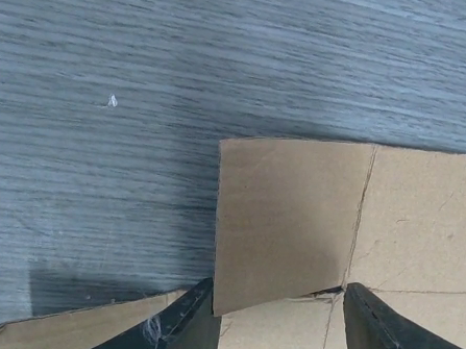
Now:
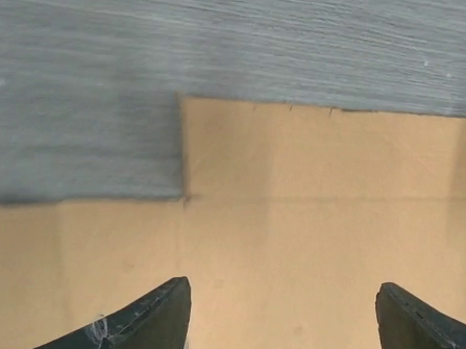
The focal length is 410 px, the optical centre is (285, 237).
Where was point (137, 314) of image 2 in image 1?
on the gripper
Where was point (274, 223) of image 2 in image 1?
[455, 324]
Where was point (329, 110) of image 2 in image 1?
out of view
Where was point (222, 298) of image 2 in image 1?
out of view
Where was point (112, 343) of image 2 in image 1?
on the gripper
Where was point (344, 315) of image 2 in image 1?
out of view
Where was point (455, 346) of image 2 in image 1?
on the gripper
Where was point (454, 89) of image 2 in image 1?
out of view
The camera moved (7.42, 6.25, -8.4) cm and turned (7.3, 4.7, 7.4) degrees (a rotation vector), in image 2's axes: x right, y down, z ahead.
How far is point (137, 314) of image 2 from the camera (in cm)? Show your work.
Same point in image 1: it moves with the camera, so can't triangulate
Estimated depth ≈ 10.7 cm
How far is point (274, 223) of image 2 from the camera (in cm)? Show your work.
Same point in image 1: (455, 324)
Lens distortion: small
Without the rotation = (455, 324) rotated by (-7.3, -4.7, -7.4) degrees = (435, 356)
Parallax in x = 435 - 274 = 161 px
Pixels from centre = 435 - 285 = 150 px
Depth = (focal length * move right - pixels from centre * move ahead) / parallax = (410 * 7.42 - 150 * (-8.4)) / 161 = (3042.2 - (-1260)) / 161 = 4302.2 / 161 = 26.7 cm
